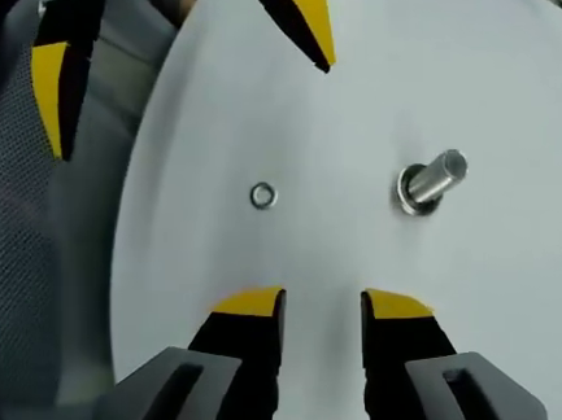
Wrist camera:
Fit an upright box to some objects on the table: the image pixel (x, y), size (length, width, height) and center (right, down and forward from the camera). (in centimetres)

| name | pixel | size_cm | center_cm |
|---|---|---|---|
| silver metal bolt | [419, 188] | [3.3, 2.5, 6.6] | [8.7, -1.3, 15.3] |

